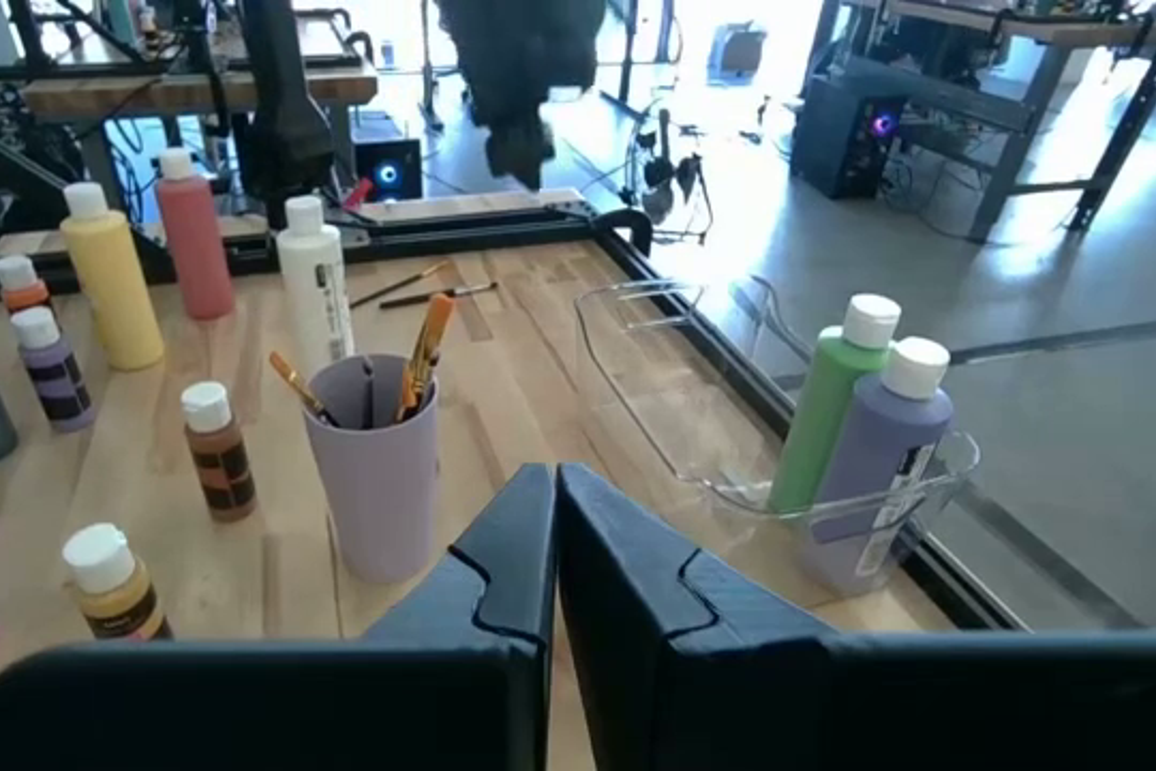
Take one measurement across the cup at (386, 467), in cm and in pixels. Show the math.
Physical size ≈ 7.0 cm
Endpoints: (318, 466), (436, 469)
Size in the image = √((436 - 318)² + (469 - 466)²) = 118 px
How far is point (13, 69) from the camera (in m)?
1.53
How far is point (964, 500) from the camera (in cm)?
166.7
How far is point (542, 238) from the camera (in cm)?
86.6
